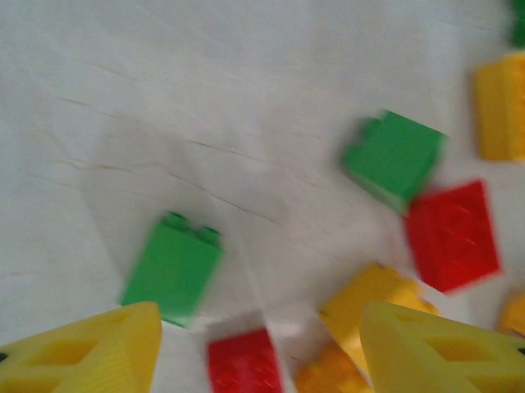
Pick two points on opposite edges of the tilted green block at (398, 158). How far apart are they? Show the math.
Physical size ≈ 3.9 cm
Edges: (359, 131), (427, 178)
Size in pixels = √((427 - 359)² + (178 - 131)²) = 83 px
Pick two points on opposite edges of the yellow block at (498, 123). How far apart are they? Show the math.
Physical size ≈ 4.7 cm
Edges: (498, 60), (498, 161)
Size in pixels = 161 - 60 = 101 px
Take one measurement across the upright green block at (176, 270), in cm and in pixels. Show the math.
Physical size ≈ 3.0 cm
Edges: (141, 254), (206, 284)
Size in pixels = √((206 - 141)² + (284 - 254)²) = 72 px
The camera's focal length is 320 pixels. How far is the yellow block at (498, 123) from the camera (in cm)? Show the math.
Depth = focal length · physical size / size in pixels = 320 · 4.7 / 101 = 14.9 cm
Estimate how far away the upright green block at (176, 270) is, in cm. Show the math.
Depth = focal length · physical size / size in pixels = 320 · 3.0 / 72 = 13.3 cm
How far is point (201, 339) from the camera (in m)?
0.16
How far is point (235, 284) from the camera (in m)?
0.15
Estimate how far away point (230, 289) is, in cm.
15.5
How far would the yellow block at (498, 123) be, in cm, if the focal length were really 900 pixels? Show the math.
Depth = focal length · physical size / size in pixels = 900 · 4.7 / 101 = 41.9 cm
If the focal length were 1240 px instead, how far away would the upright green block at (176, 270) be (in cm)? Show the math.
Depth = focal length · physical size / size in pixels = 1240 · 3.0 / 72 = 51.7 cm
